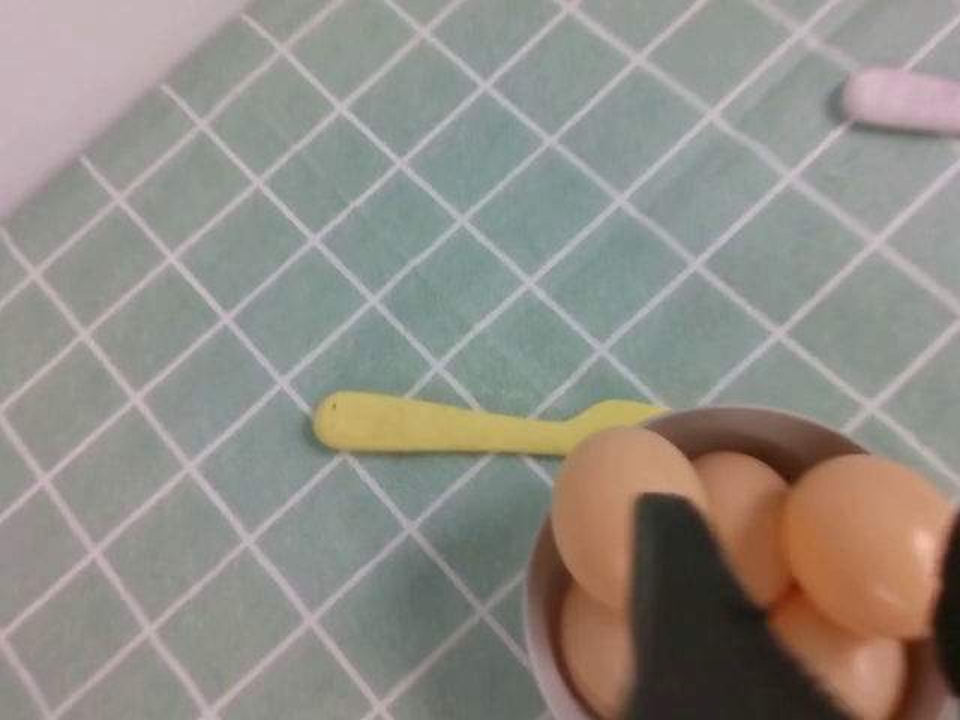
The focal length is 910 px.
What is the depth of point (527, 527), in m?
0.330
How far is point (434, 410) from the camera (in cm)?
34.5
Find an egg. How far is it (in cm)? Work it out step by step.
Location: (864, 521)
Edges: (847, 628), (878, 456)
Span in the image = sqrt((878 - 847)**2 + (628 - 456)**2) = 175 px
Actual span ~ 4.7 cm
Depth = focal length * actual span / span in the image = 910 * 4.7 / 175 = 24.4 cm
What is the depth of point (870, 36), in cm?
36.5
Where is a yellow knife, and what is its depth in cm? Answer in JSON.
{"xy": [351, 420], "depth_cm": 34.9}
